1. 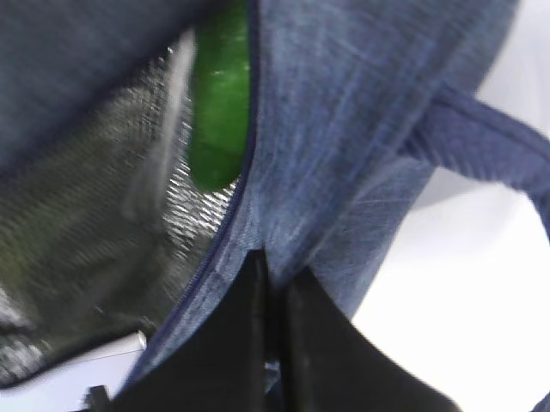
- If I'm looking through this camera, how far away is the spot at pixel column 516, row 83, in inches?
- 5.7 inches
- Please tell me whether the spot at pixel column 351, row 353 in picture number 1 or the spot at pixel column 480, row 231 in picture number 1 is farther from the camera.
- the spot at pixel column 480, row 231 in picture number 1
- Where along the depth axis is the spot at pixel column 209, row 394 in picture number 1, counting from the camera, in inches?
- 2.3 inches
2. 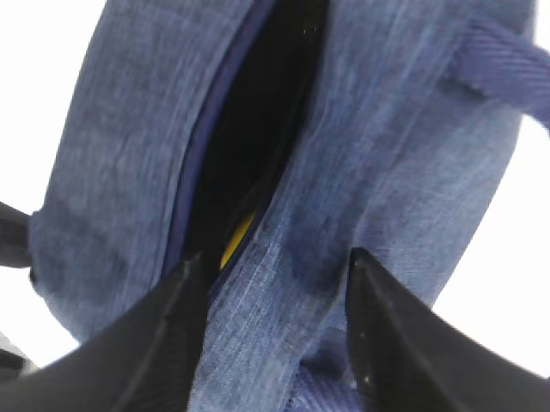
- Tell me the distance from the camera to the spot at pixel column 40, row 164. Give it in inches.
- 18.4 inches
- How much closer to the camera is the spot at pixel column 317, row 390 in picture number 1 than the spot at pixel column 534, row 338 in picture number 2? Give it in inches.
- 7.7 inches
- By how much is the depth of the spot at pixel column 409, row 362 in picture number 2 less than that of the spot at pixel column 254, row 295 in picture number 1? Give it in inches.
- 0.8 inches
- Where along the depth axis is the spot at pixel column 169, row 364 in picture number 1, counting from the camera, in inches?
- 2.7 inches
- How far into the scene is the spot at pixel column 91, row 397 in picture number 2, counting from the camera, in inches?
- 2.4 inches
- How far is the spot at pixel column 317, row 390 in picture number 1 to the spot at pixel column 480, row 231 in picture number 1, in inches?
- 4.9 inches
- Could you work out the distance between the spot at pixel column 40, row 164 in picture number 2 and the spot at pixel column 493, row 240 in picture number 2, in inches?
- 17.6 inches
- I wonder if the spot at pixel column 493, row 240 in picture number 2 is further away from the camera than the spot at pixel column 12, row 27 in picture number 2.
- no
